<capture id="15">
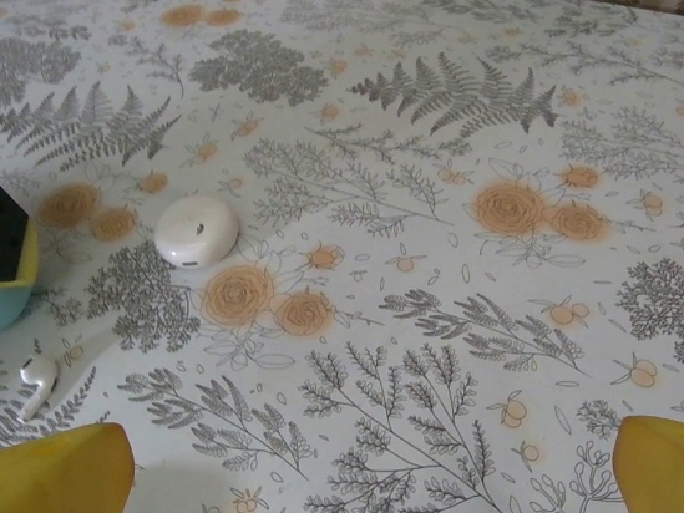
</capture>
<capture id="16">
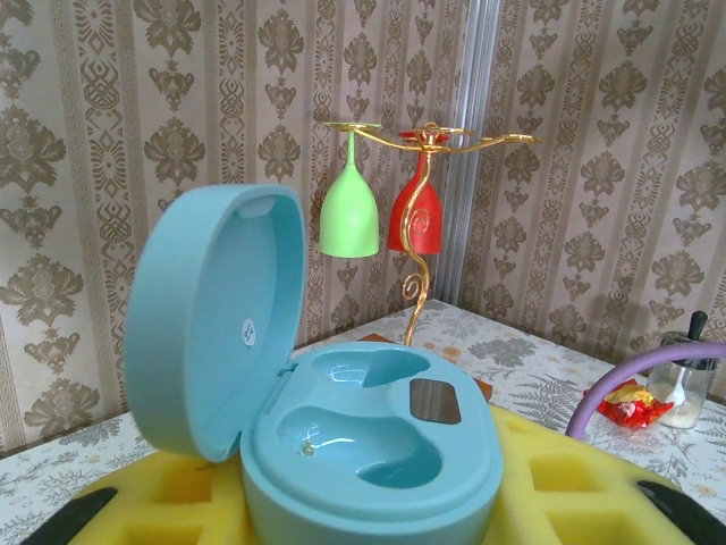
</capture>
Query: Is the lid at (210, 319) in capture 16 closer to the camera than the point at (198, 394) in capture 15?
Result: Yes
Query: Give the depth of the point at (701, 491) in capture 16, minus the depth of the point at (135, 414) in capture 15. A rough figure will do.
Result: 21 cm
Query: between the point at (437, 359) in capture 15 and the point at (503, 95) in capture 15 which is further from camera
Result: The point at (503, 95) in capture 15
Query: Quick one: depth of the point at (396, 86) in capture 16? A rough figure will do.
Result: 72 cm
